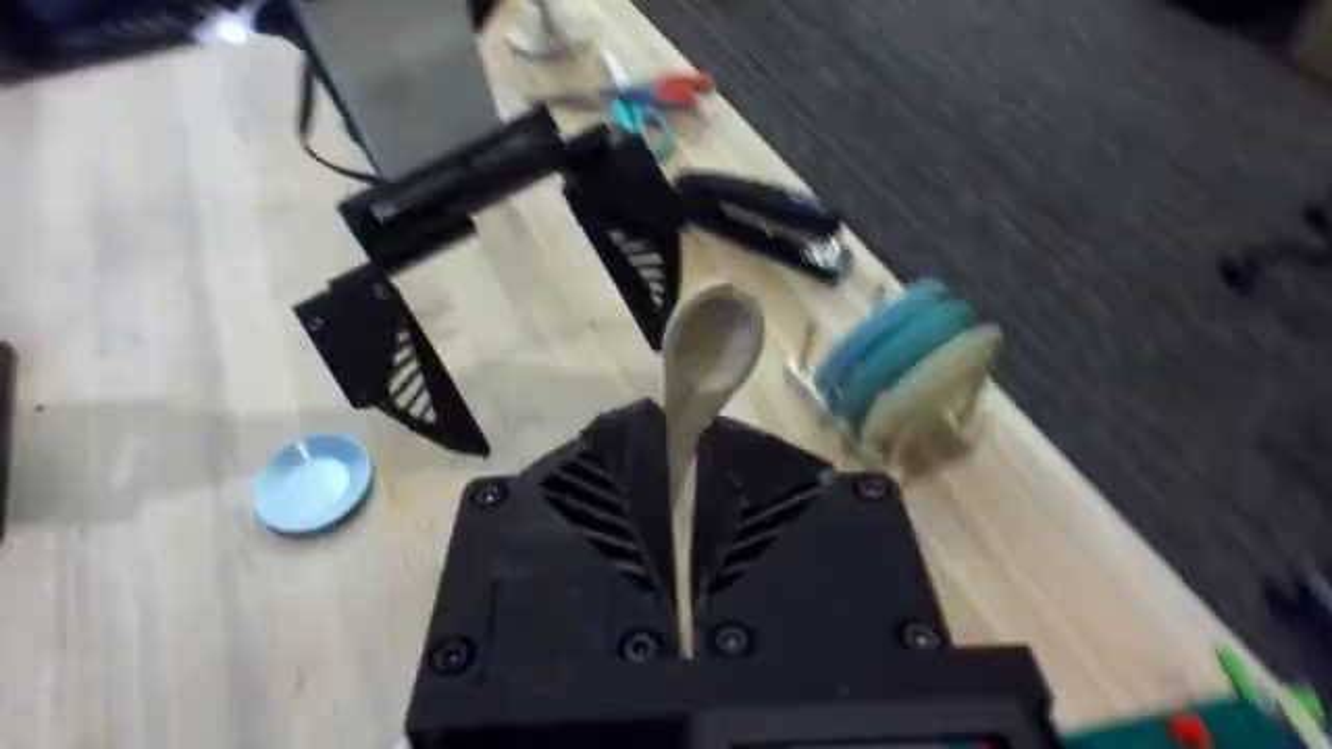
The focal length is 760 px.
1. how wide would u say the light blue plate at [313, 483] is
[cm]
The estimated width of the light blue plate at [313, 483] is 8.2 cm.
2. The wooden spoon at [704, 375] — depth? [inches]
Relative to the camera, the wooden spoon at [704, 375] sits at a depth of 7.9 in.
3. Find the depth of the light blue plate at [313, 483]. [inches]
The range from the camera to the light blue plate at [313, 483] is 20.8 in.
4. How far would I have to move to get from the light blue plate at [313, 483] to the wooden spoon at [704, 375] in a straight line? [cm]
The light blue plate at [313, 483] and the wooden spoon at [704, 375] sit about 42.5 cm from each other.
